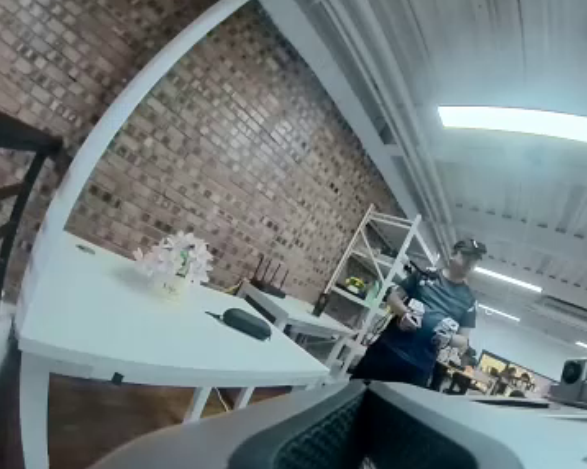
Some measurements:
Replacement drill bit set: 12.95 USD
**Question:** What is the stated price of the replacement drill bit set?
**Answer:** 12.95 USD

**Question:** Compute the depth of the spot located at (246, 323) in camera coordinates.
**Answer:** 76 cm

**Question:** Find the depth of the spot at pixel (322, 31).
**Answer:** 181 cm

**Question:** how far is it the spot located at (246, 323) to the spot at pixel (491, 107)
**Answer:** 169 cm

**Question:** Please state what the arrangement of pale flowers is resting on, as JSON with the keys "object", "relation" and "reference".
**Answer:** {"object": "pale flowers", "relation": "on", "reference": "white table"}

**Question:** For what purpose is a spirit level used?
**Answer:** A spirit level is used to check whether a surface is horizontal or vertical.

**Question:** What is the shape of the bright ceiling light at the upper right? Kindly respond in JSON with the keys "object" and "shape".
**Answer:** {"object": "ceiling light", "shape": "rectangular"}

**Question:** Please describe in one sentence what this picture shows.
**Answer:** The picture shows a tilted, wide-angle view of an indoor workspace with a brick-patterned wall, white tables, a white shelving unit, and a person in dark clothing wearing a headset on the forehead and holding devices in both hands.

